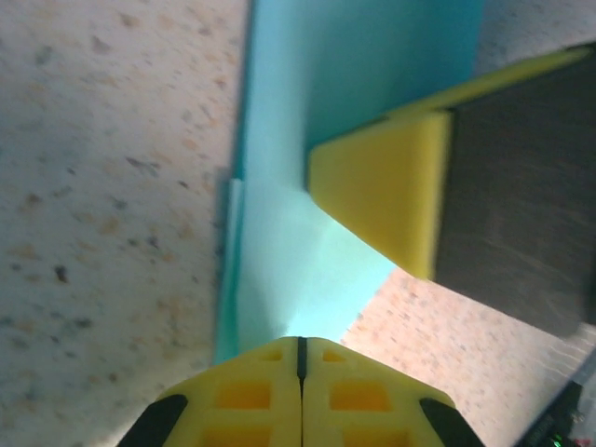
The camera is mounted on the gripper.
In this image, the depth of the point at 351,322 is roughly 5.0in.
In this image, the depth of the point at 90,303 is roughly 2.9in.
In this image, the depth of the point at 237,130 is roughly 3.4in.
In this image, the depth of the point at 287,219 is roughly 3.9in.
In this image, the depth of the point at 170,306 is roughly 3.4in.
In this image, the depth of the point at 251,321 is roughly 4.0in.
